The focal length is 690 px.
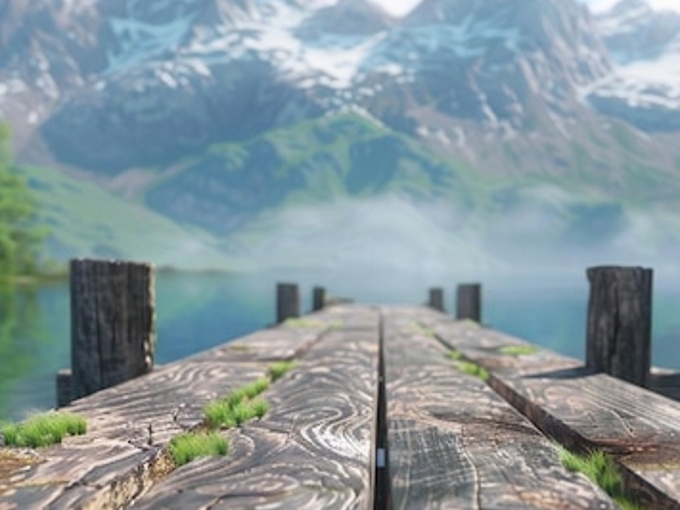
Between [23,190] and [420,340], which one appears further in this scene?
[23,190]

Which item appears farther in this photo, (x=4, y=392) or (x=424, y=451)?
(x=4, y=392)

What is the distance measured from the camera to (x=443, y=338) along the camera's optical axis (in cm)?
967

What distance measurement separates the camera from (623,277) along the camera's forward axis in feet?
20.1

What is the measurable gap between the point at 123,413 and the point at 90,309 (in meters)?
2.30

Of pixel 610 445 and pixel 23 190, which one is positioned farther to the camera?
pixel 23 190

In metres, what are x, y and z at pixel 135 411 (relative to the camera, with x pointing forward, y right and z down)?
(3.69, -1.08, 0.84)

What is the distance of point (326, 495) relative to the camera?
6.97 ft

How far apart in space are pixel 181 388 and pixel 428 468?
8.10ft

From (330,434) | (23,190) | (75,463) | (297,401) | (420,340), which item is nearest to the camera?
(75,463)

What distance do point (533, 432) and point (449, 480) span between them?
103cm

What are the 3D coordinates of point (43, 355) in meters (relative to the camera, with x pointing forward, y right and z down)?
(16.95, -7.13, 2.46)

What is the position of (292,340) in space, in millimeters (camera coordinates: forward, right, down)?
(8428, -575, 1051)

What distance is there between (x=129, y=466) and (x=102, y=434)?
0.72 meters

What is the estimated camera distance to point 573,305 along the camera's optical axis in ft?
165

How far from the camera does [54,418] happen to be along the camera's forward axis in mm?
3073

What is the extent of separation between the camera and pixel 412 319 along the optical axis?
48.7 ft

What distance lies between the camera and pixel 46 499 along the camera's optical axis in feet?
6.85

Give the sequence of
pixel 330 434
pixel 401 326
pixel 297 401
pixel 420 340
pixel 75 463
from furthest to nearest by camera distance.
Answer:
pixel 401 326 → pixel 420 340 → pixel 297 401 → pixel 330 434 → pixel 75 463

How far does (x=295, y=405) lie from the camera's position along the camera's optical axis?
3.78m

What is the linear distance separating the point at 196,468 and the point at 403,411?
4.87ft

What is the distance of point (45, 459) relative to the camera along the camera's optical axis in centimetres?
262

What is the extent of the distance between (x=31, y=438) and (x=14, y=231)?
5940 cm
